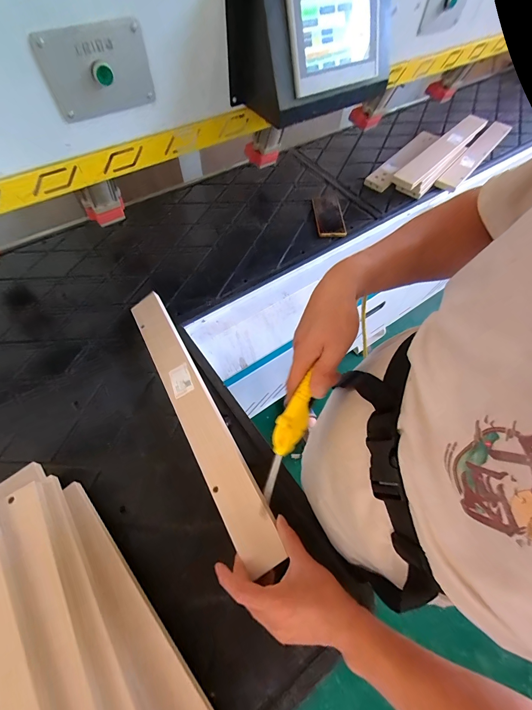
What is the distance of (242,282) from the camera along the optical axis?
0.766 m

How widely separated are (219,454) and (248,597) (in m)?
0.199

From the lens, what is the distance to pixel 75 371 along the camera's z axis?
2.083ft

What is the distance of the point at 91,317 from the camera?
70.1 centimetres

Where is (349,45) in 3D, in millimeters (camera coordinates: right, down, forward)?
(150, -555, 559)

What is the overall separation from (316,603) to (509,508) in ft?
0.907

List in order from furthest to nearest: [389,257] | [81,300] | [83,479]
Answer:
[81,300] > [83,479] > [389,257]

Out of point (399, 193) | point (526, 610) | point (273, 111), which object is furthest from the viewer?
point (399, 193)

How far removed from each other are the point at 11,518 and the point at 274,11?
2.743 ft

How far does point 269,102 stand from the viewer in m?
0.641

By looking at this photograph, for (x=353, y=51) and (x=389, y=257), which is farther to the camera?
(x=353, y=51)

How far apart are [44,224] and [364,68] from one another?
3.103 ft

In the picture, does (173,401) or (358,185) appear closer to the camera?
(173,401)

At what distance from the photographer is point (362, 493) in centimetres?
33.0

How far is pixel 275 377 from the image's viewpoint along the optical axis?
110.0cm

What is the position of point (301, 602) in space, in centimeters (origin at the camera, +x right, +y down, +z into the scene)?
(3.9, 27.8, 35.1)

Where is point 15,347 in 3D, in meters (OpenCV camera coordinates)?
(-0.522, -0.016, 0.649)

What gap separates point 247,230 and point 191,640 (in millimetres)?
855

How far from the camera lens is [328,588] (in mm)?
373

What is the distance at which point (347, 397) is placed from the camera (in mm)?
383

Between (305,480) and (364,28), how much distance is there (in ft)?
2.598

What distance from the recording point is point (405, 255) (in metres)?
0.378

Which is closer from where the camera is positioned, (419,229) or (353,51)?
(419,229)
